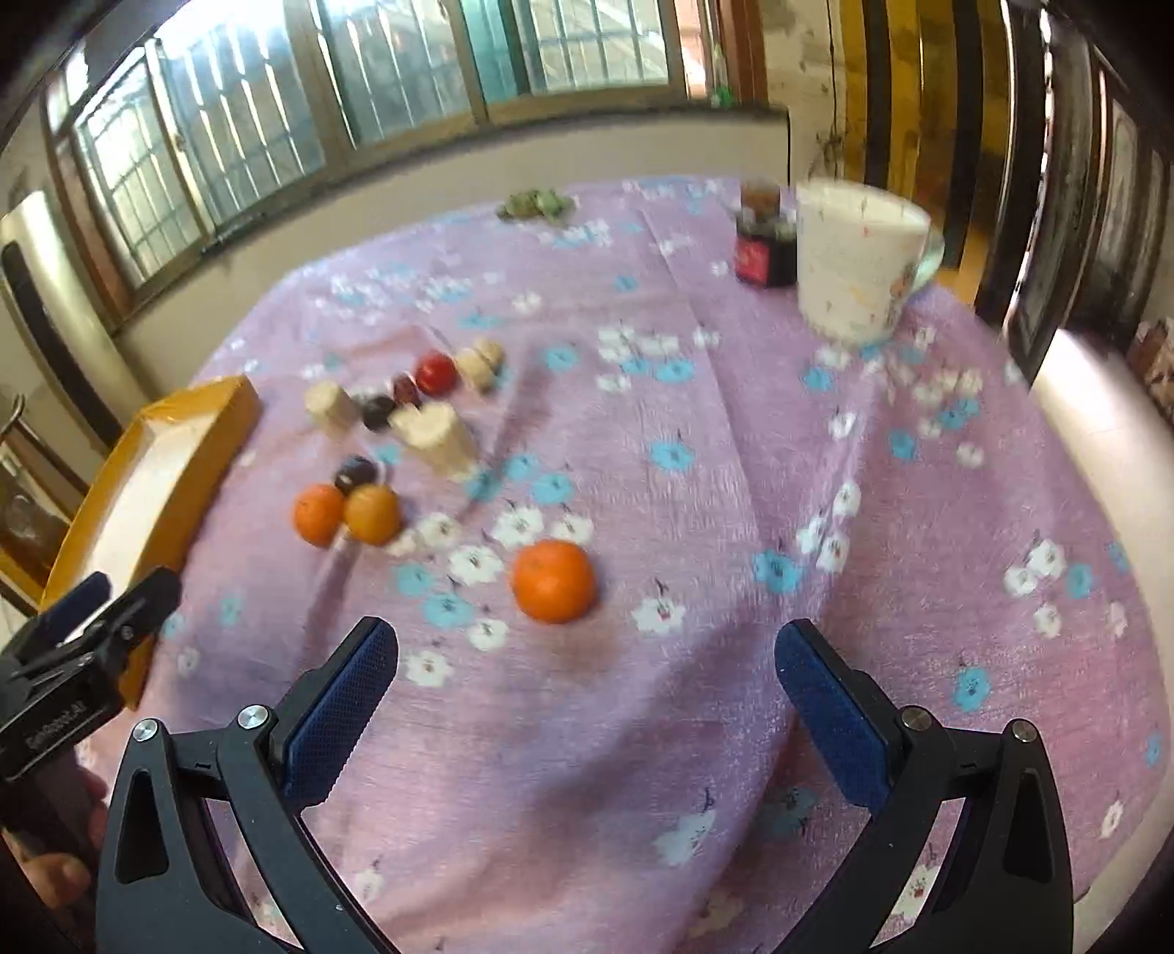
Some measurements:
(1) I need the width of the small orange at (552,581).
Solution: 3.5 cm
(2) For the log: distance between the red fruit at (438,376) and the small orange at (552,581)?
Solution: 17.9 cm
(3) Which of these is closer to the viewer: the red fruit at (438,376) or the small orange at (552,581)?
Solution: the small orange
